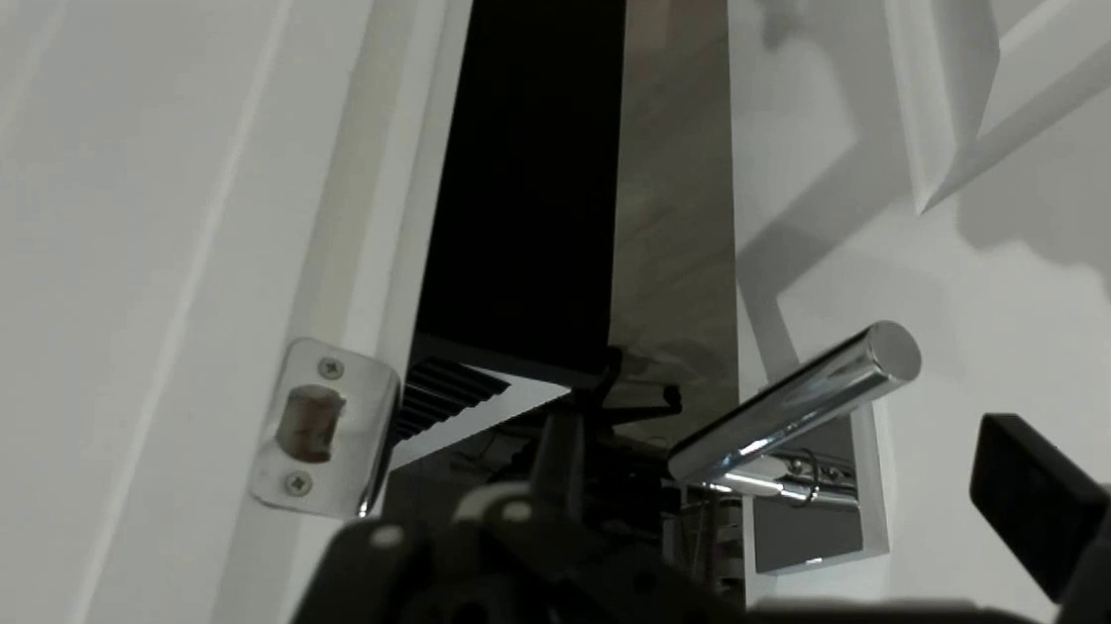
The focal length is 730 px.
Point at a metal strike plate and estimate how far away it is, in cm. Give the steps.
Position in the image: (319, 457)
Endpoints: (306, 512), (350, 352)
Size in pixels = sqrt((350 - 306)^2 + (512 - 352)^2) = 166 px
True size ≈ 5.8 cm
Depth = focal length * true size / size in pixels = 730 * 5.8 / 166 = 25.5 cm
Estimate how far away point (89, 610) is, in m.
0.19
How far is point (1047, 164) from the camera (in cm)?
23.5
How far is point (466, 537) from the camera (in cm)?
11.5
